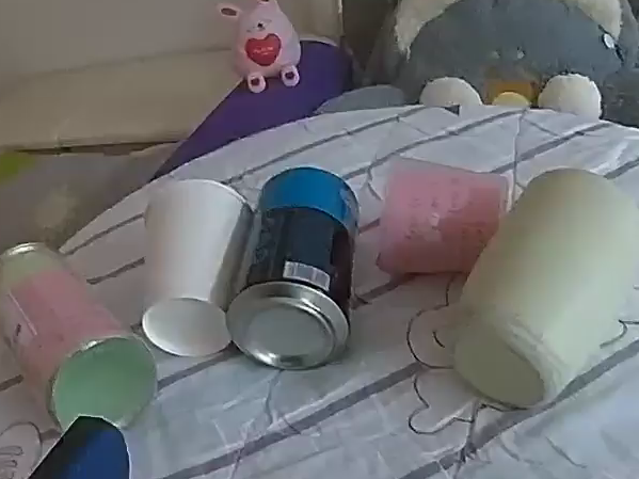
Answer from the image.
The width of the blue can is 54 mm.
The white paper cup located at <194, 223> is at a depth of 363 mm.
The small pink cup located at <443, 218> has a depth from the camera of 355 mm.
